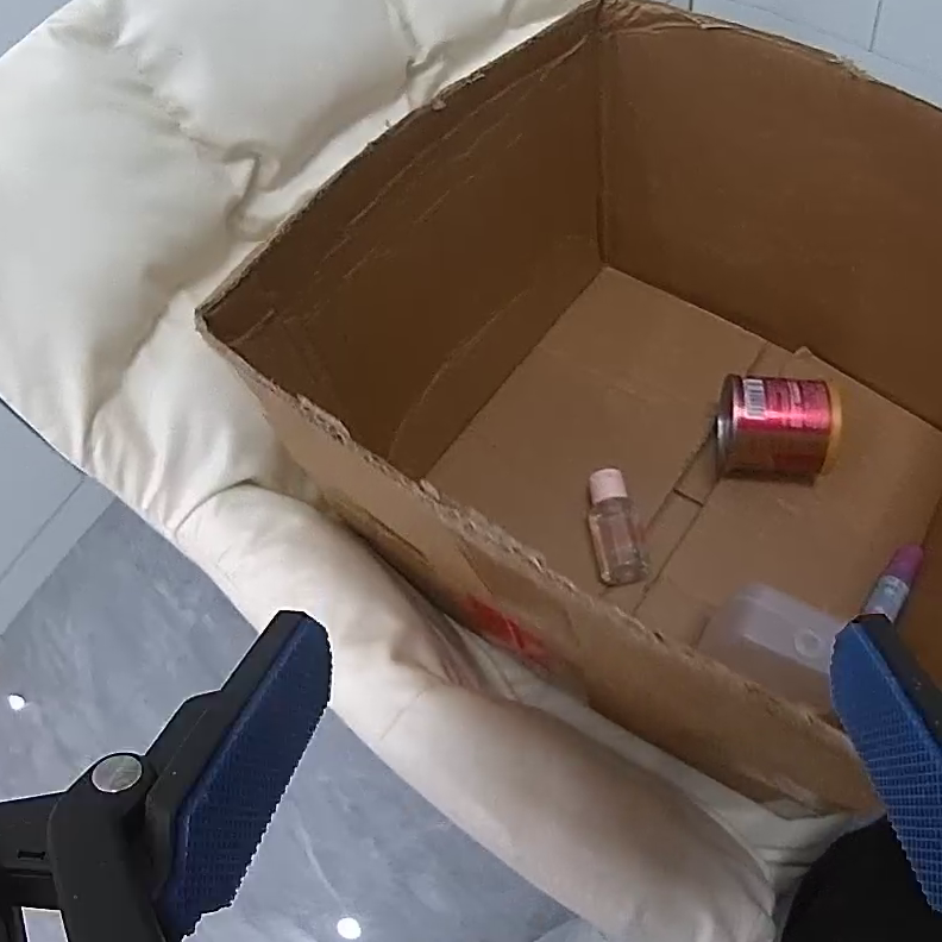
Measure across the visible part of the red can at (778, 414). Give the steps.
True size ≈ 5.5 cm
Endpoints: (775, 476), (781, 377)
Apparent size = √((781 − 775)² + (476 − 377)²) = 99 px
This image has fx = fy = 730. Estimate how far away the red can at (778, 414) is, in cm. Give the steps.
Depth = focal length × true size ÷ apparent size = 730 × 5.5 ÷ 99 = 40.6 cm
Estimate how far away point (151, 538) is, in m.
0.904
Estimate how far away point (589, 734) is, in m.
0.351
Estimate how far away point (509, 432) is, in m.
0.456
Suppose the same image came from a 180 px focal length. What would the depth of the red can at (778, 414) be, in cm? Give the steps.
Depth = focal length × true size ÷ apparent size = 180 × 5.5 ÷ 99 = 10.0 cm
